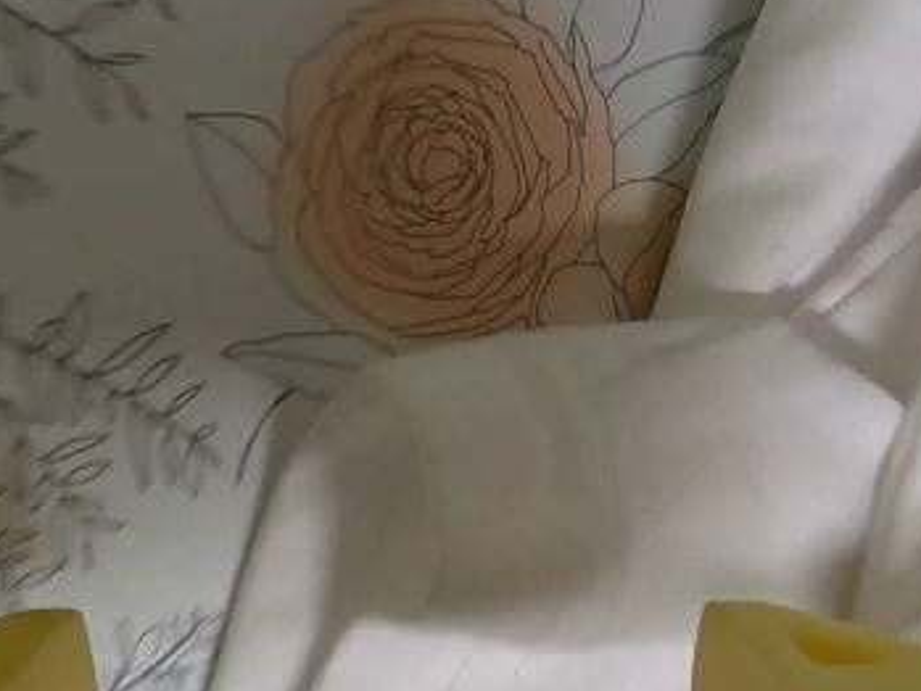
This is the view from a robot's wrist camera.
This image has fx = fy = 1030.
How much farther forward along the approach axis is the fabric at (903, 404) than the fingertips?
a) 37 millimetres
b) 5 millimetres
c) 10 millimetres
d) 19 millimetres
a
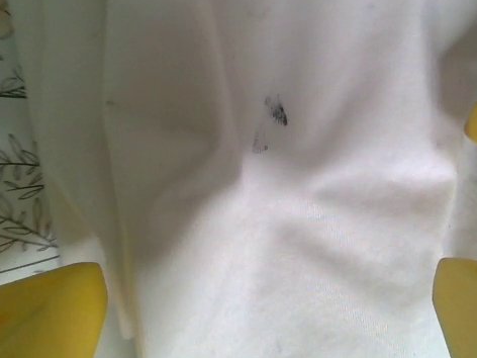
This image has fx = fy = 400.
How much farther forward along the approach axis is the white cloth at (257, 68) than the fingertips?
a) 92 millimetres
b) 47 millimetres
b
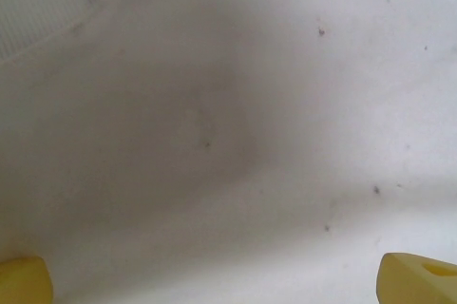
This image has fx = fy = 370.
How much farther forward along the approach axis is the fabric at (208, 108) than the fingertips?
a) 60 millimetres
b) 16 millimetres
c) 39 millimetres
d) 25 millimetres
c
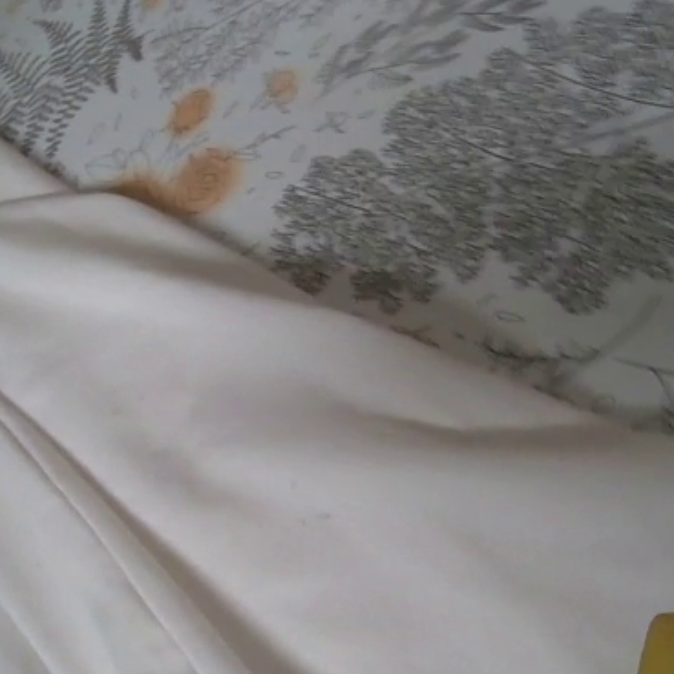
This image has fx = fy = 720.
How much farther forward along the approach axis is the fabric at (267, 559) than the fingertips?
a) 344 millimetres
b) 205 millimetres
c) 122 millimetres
c
